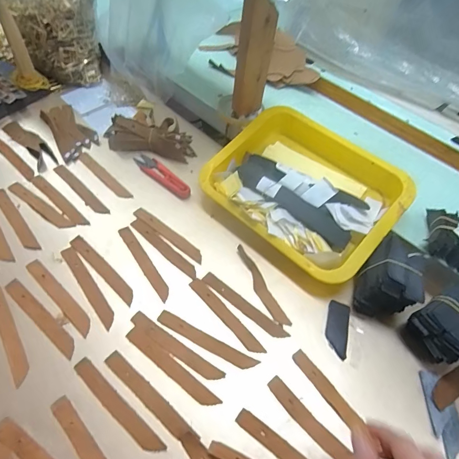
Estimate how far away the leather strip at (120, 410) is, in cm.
35.7
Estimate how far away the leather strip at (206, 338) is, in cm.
40.1
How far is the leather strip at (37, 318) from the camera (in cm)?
40.5
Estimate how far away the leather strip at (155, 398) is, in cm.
36.4
